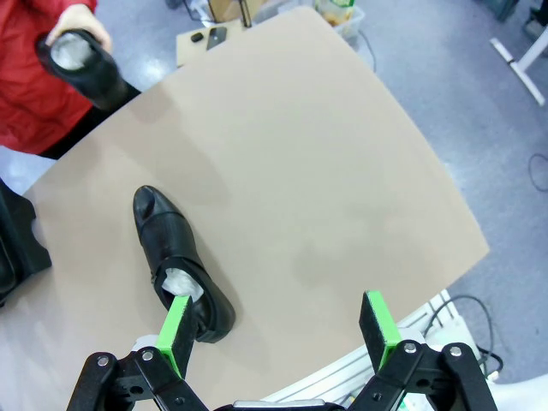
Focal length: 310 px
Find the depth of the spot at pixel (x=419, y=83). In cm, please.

approximately 143.3 centimetres

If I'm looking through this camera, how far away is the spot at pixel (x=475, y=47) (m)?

approximately 1.435 metres

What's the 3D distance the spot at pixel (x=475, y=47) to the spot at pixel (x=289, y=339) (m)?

approximately 1.967 metres

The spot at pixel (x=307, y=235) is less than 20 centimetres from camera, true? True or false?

false

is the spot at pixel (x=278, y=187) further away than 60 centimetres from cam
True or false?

false

